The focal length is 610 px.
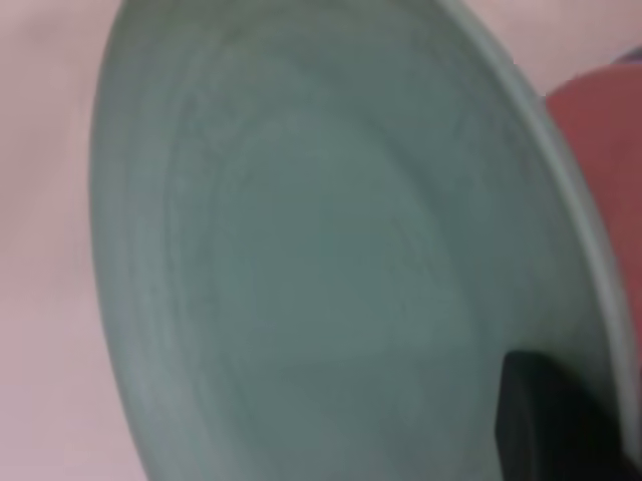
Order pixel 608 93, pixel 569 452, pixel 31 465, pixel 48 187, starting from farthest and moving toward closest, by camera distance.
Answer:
1. pixel 48 187
2. pixel 31 465
3. pixel 608 93
4. pixel 569 452

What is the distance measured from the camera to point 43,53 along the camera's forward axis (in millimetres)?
347

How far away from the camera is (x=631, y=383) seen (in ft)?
0.359

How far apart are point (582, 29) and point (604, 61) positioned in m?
0.024

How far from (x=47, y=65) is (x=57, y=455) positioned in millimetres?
210

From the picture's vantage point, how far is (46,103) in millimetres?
340

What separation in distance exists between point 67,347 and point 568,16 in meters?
0.350

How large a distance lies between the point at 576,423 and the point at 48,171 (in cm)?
30.6

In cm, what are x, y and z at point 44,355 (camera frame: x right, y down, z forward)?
(-13.6, 5.5, 30.9)

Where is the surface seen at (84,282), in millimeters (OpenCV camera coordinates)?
(-120, 19, 320)

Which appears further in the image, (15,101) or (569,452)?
(15,101)

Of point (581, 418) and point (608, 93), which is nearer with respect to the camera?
point (581, 418)

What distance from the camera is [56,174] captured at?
331mm

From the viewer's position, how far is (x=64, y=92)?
34.2cm

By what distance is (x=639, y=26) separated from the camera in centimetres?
38.7

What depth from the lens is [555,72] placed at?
374 millimetres

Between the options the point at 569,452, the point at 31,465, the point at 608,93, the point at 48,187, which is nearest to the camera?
the point at 569,452

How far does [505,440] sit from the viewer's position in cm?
12.1

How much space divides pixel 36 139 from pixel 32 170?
18mm

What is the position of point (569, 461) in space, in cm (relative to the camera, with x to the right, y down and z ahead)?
(3.6, 3.0, 8.7)

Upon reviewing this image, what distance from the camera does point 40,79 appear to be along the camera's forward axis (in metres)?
0.343
